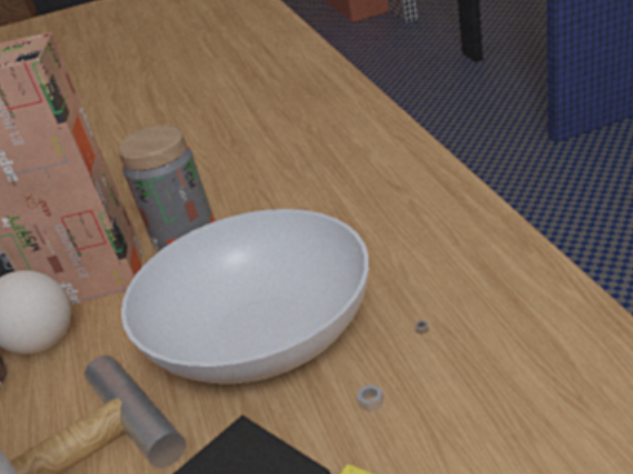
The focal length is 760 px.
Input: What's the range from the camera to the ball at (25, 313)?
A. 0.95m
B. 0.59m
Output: B.
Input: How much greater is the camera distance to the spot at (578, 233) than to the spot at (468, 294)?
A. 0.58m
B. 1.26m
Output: B.
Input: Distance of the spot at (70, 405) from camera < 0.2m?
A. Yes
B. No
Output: B.
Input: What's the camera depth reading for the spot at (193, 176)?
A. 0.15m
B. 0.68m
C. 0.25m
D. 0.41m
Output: B.
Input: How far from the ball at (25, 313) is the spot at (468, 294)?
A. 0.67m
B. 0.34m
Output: B.
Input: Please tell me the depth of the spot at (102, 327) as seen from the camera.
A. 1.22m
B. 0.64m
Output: B.
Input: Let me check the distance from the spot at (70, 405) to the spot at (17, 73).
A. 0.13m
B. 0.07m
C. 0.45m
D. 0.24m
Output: D.
